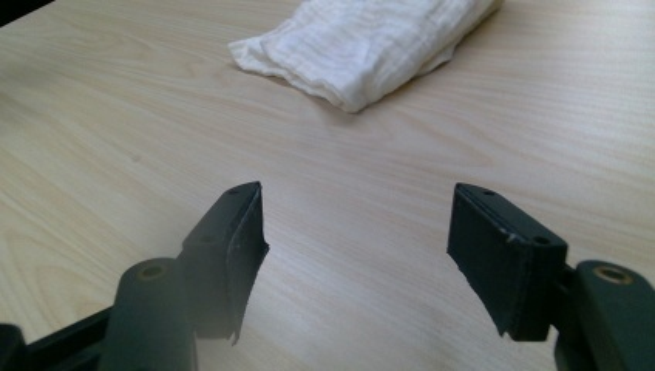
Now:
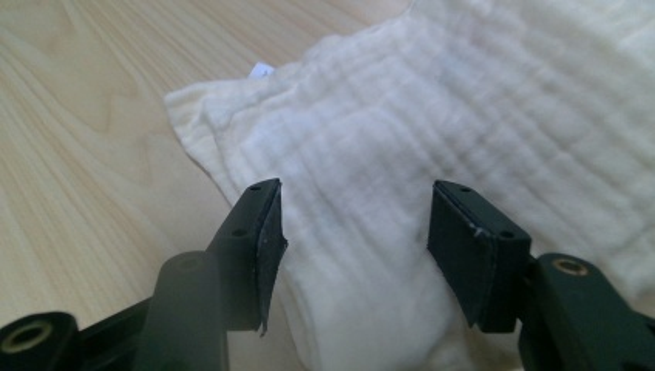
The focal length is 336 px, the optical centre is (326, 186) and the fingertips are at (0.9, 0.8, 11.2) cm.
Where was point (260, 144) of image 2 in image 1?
[285, 47]
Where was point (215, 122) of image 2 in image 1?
[256, 50]
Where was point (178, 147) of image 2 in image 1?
[239, 71]
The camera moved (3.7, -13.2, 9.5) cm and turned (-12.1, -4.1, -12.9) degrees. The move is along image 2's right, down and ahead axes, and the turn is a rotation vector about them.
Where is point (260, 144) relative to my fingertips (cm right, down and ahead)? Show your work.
Same point in image 1: (285, 47)
Lens distortion: small
With the camera's turn undone = (285, 47) rotated by (12.1, 4.1, 12.9) degrees = (350, -48)
Shift in y = -48 - 144 = -192 px
Pixels from centre = -48 - 186 = -234 px
Depth = (focal length · move down - pixels from centre · move ahead) / shift = (336 · (-13.2) - (-234) · 9.5) / (-192) = (-4435.2 - (-2223)) / (-192) = -2212.2 / (-192) = 11.5 cm
Right of the camera = (x - centre x) · depth / focal length = (260 - 326) · 11.5 / 336 = -2.3 cm
Down from the camera = (y - centre y) · depth / focal length = (144 - 186) · 11.5 / 336 = -1.4 cm
From the fingertips = (right, down, depth) - fingertips = (-2.3, -1.4, 11.5) - (0.9, 0.8, 11.2) = (-3.2, -2.2, 0.3) cm
Is that point where the fingertips would close? no
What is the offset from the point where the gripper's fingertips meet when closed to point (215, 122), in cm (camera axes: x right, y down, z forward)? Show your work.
Same point in image 1: (256, 50)
Lens distortion: small
With the camera's turn undone = (256, 50) rotated by (12.1, 4.1, 12.9) degrees = (318, -51)
Shift in y = -51 - 122 = -173 px
Pixels from centre = -51 - 186 = -237 px
Depth = (focal length · move down - pixels from centre · move ahead) / shift = (336 · (-13.2) - (-237) · 9.5) / (-173) = (-4435.2 - (-2251.5)) / (-173) = -2183.7 / (-173) = 12.6 cm
Right of the camera = (x - centre x) · depth / focal length = (215 - 326) · 12.6 / 336 = -4.2 cm
Down from the camera = (y - centre y) · depth / focal length = (122 - 186) · 12.6 / 336 = -2.4 cm
From the fingertips = (right, down, depth) - fingertips = (-4.2, -2.4, 12.6) - (0.9, 0.8, 11.2) = (-5.1, -3.2, 1.4) cm
Is that point where the fingertips would close? no
